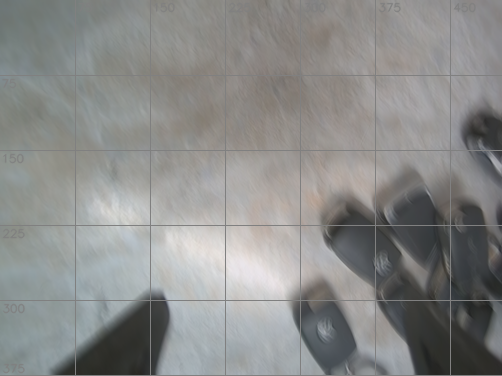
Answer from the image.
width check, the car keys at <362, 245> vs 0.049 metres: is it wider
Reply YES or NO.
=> NO
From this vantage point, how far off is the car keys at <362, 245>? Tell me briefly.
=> The car keys at <362, 245> lies at roughly 0.176 metres from the camera.
